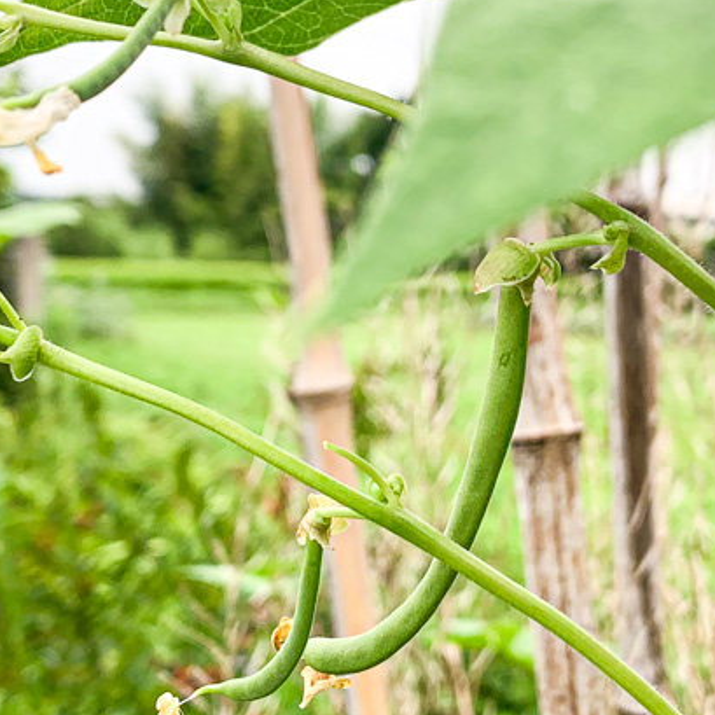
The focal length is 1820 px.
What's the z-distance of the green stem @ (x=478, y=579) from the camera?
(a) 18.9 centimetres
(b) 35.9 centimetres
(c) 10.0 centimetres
a
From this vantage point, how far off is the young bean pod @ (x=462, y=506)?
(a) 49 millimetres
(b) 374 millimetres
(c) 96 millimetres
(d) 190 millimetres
d
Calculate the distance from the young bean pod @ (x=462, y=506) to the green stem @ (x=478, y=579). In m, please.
0.008 metres
